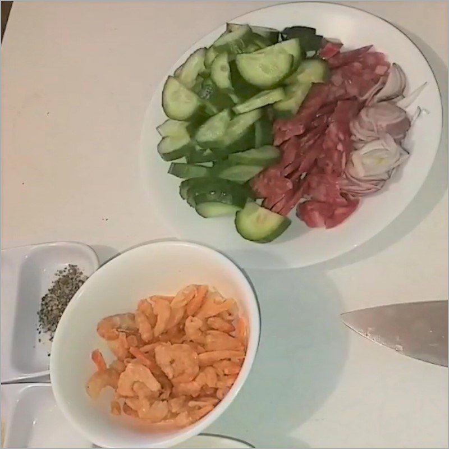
In three-dimensional space, how far apart are the cooked shrimp @ x=135, y=377 and the cucumber slice with green skin @ x=264, y=67, in cm? -> Taking depth into account, the cooked shrimp @ x=135, y=377 and the cucumber slice with green skin @ x=264, y=67 are 25.4 cm apart.
Measure the straight-line distance from point x=49, y=219 to point x=128, y=349. Give it in cm. -> Between point x=49, y=219 and point x=128, y=349, the distance is 18.3 cm.
I want the depth gap: how far behind the cucumber slice with green skin @ x=264, y=67 is point x=53, y=84, in cm? -> How much farther point x=53, y=84 is than the cucumber slice with green skin @ x=264, y=67 from the camera: 15.2 cm.
